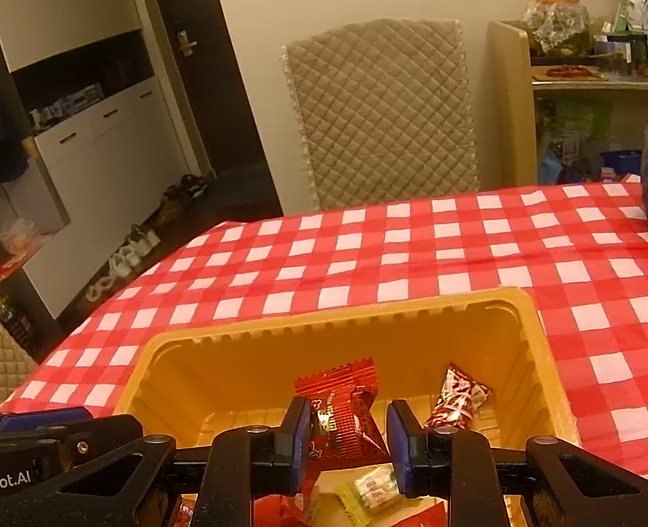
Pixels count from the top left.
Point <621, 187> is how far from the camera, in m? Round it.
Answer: 0.47 m
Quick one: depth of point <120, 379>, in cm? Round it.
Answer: 40 cm
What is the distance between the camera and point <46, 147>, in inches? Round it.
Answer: 76 in
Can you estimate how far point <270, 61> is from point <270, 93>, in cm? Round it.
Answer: 10 cm
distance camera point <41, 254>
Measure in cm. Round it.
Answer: 190 cm
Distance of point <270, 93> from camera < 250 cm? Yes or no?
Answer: yes
